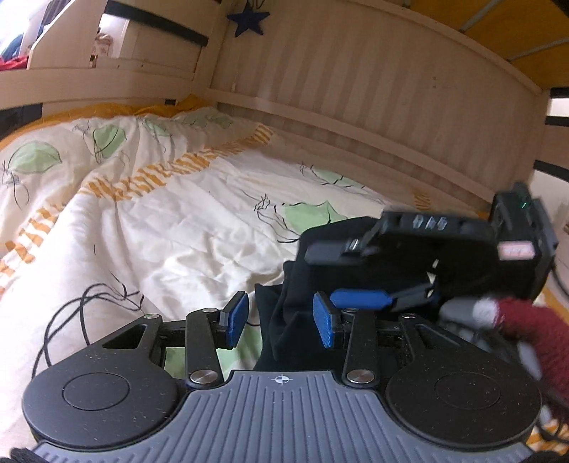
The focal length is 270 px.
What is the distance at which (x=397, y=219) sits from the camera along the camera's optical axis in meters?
0.138

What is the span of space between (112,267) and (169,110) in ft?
3.454

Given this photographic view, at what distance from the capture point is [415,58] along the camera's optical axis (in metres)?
1.044

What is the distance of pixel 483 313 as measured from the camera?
4.82 inches

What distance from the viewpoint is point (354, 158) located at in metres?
1.305

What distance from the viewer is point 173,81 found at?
3.516ft

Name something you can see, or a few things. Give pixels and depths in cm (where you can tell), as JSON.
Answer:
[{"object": "slatted wooden wall", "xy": [356, 100], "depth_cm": 123.4}, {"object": "cream quilt", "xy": [160, 221], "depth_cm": 43.2}, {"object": "maroon sleeve", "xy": [523, 328]}, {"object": "black garment", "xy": [285, 321]}, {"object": "thin black cable", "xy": [71, 313]}]

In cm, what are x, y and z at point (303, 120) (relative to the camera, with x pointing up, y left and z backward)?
(62.5, -12.4, -131.4)

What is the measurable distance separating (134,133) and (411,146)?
129.7 centimetres

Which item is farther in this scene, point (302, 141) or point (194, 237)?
point (302, 141)

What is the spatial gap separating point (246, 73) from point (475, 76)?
1337 millimetres

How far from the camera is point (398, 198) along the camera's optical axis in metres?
1.064

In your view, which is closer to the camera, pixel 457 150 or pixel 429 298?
pixel 429 298

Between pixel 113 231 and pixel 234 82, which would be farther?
pixel 234 82

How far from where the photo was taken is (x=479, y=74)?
952mm

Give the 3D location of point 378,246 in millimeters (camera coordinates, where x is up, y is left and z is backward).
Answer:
(-5, -60, -154)

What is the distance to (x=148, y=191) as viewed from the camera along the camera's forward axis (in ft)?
1.723

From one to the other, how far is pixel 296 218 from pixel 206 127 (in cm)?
68.1
